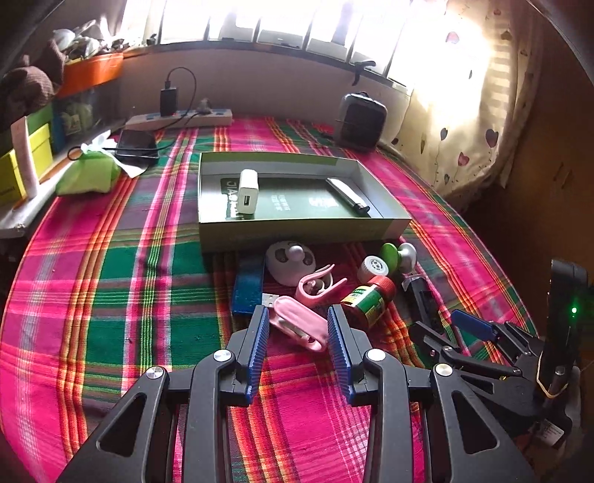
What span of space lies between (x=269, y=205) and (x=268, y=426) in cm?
22.0

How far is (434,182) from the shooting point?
59.7 cm

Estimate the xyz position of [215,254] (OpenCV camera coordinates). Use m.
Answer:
(-0.072, 0.002, 0.196)

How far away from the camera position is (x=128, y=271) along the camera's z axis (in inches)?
6.31

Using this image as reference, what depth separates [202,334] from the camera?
0.478 feet

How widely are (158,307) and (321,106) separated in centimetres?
67.0

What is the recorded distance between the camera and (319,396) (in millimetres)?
133

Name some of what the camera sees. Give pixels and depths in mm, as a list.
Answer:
- pink clip (319, 286): 184 mm
- blue USB stick (247, 288): 165 mm
- pink oblong case (297, 323): 145 mm
- red-capped bottle (367, 301): 159 mm
- phone (136, 147): 268 mm
- power strip (178, 120): 381 mm

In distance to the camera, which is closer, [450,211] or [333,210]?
[333,210]

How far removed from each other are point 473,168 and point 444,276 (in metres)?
0.57

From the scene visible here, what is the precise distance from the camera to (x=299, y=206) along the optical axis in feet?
0.89

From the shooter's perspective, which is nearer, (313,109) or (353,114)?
(353,114)

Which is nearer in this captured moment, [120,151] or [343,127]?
[120,151]

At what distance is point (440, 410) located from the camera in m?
0.05

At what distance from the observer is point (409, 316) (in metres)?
0.20

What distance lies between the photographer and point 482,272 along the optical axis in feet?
0.93

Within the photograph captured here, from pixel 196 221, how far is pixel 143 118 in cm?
39.3

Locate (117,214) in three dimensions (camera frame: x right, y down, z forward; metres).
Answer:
(-0.204, -0.043, 0.199)
